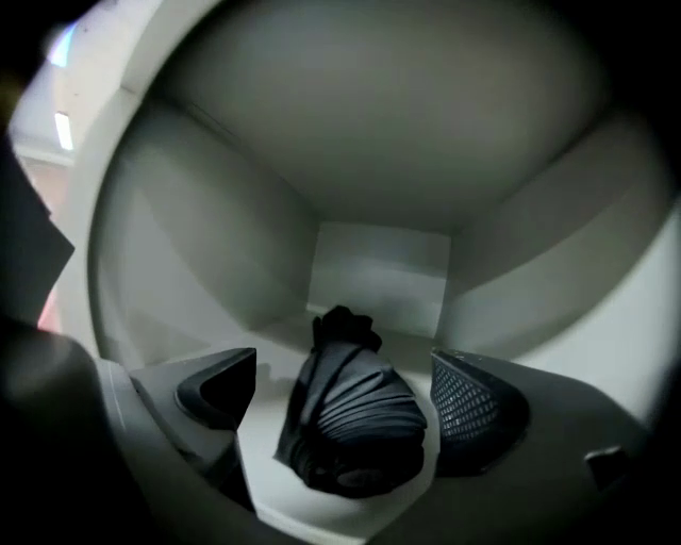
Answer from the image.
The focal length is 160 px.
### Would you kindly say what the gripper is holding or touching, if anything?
Nothing clearly gripped; its jaws are open

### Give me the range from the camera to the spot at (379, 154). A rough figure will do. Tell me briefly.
Looks like 15 centimetres.

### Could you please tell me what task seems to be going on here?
Picking up or placing a dark pleated item in a compartment

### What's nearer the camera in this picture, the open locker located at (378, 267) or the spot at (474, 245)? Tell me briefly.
The spot at (474, 245), I think.

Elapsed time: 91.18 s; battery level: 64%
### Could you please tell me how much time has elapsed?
The elapsed time is 91.18 seconds.

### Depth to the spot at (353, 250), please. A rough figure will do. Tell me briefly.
Looks like 38 centimetres.

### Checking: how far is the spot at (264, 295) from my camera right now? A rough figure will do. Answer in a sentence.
I'd estimate 27 centimetres.

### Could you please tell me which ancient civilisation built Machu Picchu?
The Inca

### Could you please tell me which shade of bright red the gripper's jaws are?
They aren't red; they are grey and black

